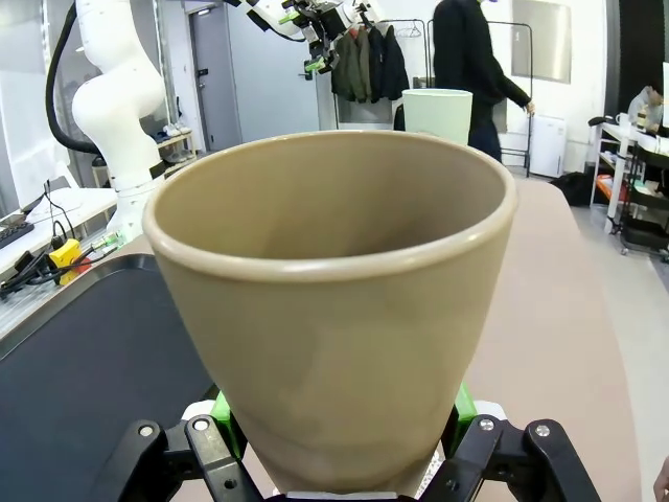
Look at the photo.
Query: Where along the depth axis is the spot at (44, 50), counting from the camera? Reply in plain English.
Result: The spot at (44, 50) sits 6 ft from the camera.
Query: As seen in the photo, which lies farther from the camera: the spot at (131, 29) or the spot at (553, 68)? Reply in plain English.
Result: Looking at the spot at (131, 29) and the spot at (553, 68), the one further back is the spot at (553, 68).
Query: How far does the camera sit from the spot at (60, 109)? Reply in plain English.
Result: In camera coordinates, the spot at (60, 109) has a depth of 7 ft.
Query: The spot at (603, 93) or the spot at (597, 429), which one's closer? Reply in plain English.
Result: In this photo, of the spot at (597, 429) and the spot at (603, 93), the one closer to the camera is the spot at (597, 429).
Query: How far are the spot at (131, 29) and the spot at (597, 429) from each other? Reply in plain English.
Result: The actual distance between the spot at (131, 29) and the spot at (597, 429) is close to 3 ft.
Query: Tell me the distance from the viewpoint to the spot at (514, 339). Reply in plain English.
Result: The spot at (514, 339) sits 1 ft from the camera.
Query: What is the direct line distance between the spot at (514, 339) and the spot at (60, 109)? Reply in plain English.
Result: The spot at (514, 339) and the spot at (60, 109) sit about 11 ft from each other.
